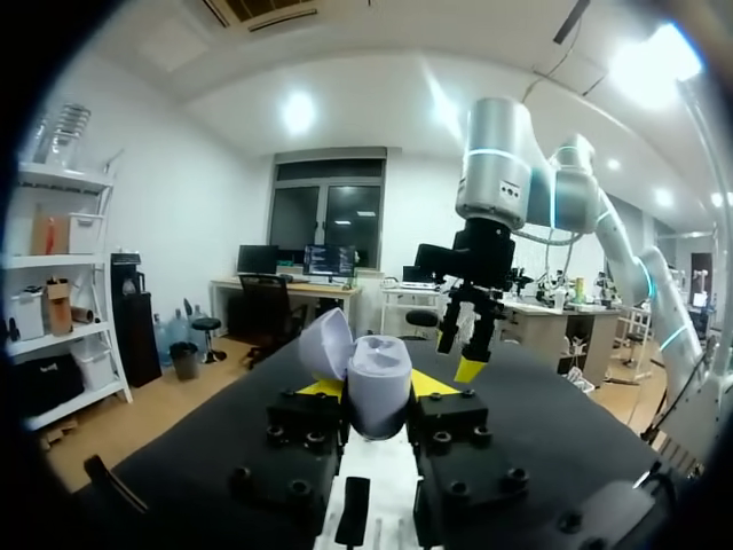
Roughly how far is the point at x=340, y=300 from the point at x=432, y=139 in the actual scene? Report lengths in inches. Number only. 84.3
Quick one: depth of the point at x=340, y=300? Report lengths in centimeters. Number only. 233.4
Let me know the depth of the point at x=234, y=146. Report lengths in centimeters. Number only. 233.6
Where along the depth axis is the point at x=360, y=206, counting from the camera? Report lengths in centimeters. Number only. 307.2
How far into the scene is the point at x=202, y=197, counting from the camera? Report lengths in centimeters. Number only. 200.4
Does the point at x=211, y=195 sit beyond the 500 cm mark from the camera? Nope
